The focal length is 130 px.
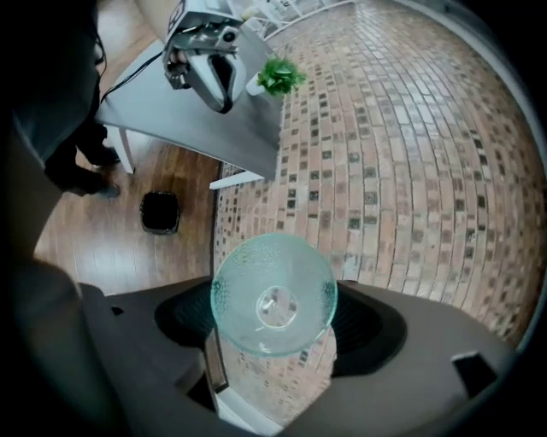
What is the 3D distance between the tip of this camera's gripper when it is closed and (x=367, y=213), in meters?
0.49

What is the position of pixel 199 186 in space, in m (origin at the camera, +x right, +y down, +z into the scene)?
(-0.681, -0.260, 1.080)

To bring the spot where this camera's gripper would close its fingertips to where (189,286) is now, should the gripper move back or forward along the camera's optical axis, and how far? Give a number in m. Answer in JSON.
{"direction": "back", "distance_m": 0.049}

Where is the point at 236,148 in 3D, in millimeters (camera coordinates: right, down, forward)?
(-161, -284, 511)

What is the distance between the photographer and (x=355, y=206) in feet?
1.50

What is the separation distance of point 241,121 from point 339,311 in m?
0.69

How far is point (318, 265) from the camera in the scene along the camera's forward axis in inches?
3.15

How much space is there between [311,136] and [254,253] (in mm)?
697

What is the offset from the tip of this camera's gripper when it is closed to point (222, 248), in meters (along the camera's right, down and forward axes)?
(-0.426, 0.239, 0.930)

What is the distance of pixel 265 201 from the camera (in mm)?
761

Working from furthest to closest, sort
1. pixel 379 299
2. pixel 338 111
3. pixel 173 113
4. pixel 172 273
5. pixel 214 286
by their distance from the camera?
pixel 172 273
pixel 338 111
pixel 173 113
pixel 214 286
pixel 379 299

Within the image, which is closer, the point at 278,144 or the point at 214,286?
the point at 214,286

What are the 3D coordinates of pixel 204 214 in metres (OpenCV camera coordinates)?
(-0.648, 0.001, 1.131)

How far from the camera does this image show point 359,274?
0.42 m

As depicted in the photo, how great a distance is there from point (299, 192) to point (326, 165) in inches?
7.04

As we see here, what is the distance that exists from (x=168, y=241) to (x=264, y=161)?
0.99 m

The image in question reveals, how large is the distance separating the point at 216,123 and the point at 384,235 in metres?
0.77

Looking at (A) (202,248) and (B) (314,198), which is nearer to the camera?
(B) (314,198)

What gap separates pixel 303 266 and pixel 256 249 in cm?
3.5

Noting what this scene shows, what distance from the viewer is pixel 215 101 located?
118 millimetres

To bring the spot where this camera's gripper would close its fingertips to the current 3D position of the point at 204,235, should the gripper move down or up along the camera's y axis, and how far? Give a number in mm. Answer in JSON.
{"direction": "down", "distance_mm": 142}

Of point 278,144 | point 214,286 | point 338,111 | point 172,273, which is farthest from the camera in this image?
point 172,273

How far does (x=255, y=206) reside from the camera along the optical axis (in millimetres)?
808

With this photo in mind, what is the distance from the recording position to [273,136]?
0.70 metres

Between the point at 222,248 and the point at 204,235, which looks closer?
the point at 222,248

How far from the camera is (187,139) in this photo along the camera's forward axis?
352 mm

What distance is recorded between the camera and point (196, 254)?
1.06m
